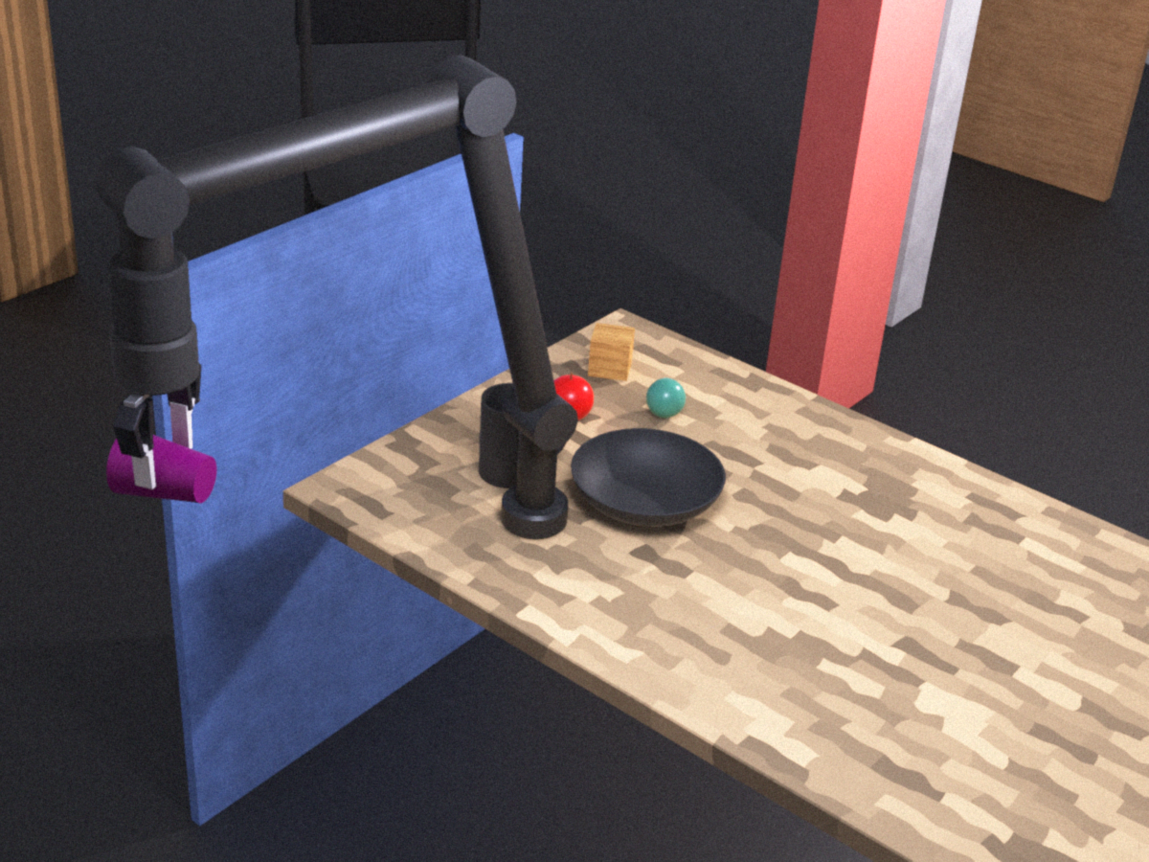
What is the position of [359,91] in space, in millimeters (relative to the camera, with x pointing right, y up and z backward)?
(-691, 1092, -5247)

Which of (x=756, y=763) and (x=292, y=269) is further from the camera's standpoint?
(x=292, y=269)

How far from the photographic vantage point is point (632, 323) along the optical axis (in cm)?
249.4

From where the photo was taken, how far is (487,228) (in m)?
1.76

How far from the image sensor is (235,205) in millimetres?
4482

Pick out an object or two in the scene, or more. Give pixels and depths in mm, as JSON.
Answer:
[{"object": "bowl", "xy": [647, 476], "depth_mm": 2135}, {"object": "ball", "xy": [665, 397], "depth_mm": 2233}]

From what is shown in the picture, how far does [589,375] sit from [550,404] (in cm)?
44.0

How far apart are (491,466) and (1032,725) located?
73.4 centimetres

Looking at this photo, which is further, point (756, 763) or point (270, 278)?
point (270, 278)

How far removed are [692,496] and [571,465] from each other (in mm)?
164

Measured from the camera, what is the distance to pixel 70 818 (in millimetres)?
2575

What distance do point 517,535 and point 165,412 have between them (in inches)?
20.48

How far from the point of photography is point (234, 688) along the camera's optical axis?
8.235 feet

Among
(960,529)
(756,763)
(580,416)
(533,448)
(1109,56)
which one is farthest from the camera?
(1109,56)

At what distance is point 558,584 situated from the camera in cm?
193.9

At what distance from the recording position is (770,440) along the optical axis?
223.7 cm

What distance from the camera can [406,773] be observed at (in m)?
2.70

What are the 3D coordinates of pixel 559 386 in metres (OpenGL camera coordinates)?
(-0.020, 0.060, -2.214)
